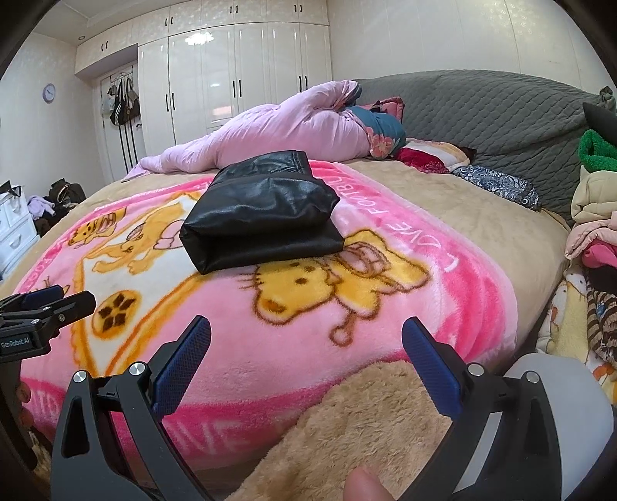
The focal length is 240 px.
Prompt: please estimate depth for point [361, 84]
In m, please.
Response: The camera is 1.733 m from point [361, 84].

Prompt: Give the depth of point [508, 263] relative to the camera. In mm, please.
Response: Depth: 294 mm.

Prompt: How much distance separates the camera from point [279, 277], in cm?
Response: Somewhere near 28.4 cm.

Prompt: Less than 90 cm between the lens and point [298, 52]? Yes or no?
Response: no

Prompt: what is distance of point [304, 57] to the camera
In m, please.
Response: Depth: 2.188 m.

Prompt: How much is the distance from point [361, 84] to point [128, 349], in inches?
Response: Approximately 93.4 in.

